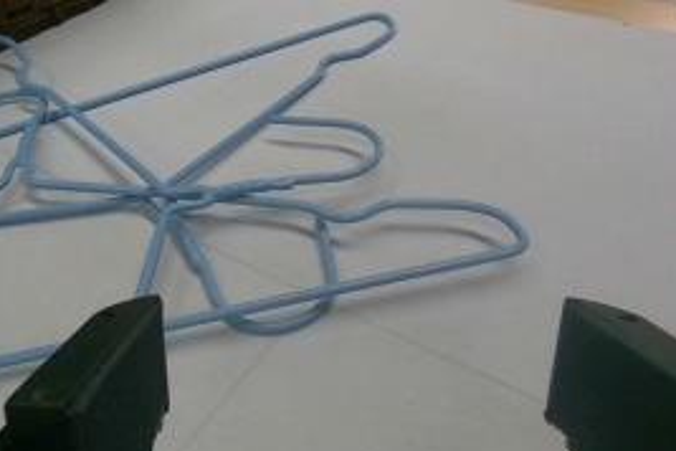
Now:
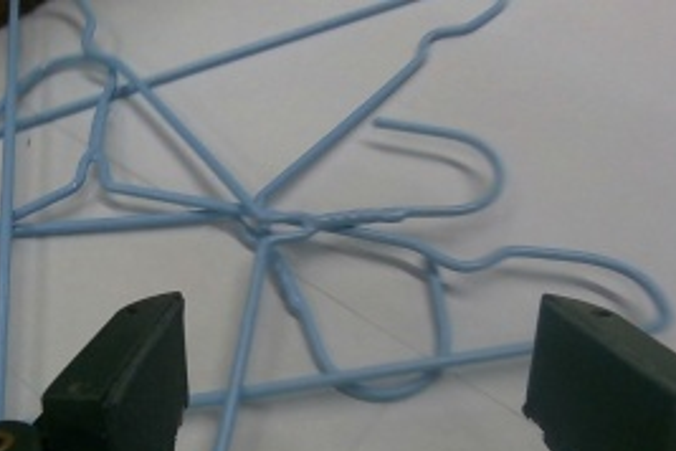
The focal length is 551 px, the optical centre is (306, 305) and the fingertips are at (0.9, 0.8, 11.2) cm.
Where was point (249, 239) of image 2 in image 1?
[156, 215]
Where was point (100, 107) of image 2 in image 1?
[29, 126]
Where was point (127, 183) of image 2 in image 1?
[49, 179]
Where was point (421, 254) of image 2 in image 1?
[310, 214]
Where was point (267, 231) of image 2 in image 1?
[171, 205]
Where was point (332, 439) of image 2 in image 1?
[226, 369]
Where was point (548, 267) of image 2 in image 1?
[425, 218]
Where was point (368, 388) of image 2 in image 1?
[260, 323]
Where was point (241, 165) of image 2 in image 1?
[155, 161]
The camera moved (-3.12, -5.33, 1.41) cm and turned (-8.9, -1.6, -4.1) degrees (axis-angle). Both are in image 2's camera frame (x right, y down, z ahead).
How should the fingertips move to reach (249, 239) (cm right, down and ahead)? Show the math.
In image 1: (156, 215)
Lens distortion: small
Corrected for the turn = (156, 215) rotated by (8.9, 1.6, 4.1) degrees = (177, 115)
Parallax in y = 115 - 239 = -124 px
Pixels from centre = 115 - 305 = -190 px
Depth = (focal length * move down - pixels from centre * move ahead) / parallax = (551 * (-5.33) - (-190) * 1.41) / (-124) = (-2936.83 - (-267.9)) / (-124) = -2668.93 / (-124) = 21.5 cm
Right of the camera = (x - centre x) * depth / focal length = (249 - 306) * 21.5 / 551 = -2.2 cm
Down from the camera = (y - centre y) * depth / focal length = (239 - 305) * 21.5 / 551 = -2.6 cm
From the fingertips = (right, down, depth) - fingertips = (-2.2, -2.6, 21.5) - (0.9, 0.8, 11.2) = (-3.1, -3.4, 10.3) cm
If I closed now, would that point be between the fingertips? no
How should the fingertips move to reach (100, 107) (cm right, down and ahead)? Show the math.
In image 1: (29, 126)
Lens distortion: small
Corrected for the turn = (29, 126) rotated by (8.9, 1.6, 4.1) degrees = (47, 8)
Parallax in y = 8 - 107 = -99 px
Pixels from centre = 8 - 305 = -297 px
Depth = (focal length * move down - pixels from centre * move ahead) / parallax = (551 * (-5.33) - (-297) * 1.41) / (-99) = (-2936.83 - (-418.77)) / (-99) = -2518.06 / (-99) = 25.4 cm
Right of the camera = (x - centre x) * depth / focal length = (100 - 306) * 25.4 / 551 = -9.5 cm
Down from the camera = (y - centre y) * depth / focal length = (107 - 305) * 25.4 / 551 = -9.1 cm
From the fingertips = (right, down, depth) - fingertips = (-9.5, -9.1, 25.4) - (0.9, 0.8, 11.2) = (-10.4, -9.9, 14.2) cm
If I closed now, would that point be between the fingertips? no
